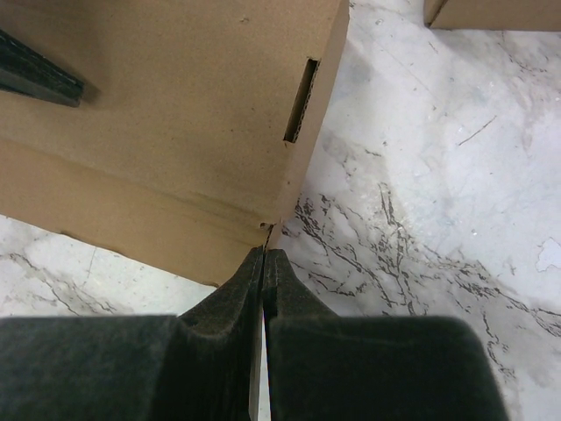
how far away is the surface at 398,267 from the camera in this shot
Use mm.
171 millimeters
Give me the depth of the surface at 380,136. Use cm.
16.9 centimeters
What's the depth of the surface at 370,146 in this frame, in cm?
17.0 centimeters
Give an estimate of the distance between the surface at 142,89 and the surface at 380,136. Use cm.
10.9 centimeters
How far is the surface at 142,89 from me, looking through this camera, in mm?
128 millimeters
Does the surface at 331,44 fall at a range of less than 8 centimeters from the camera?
No
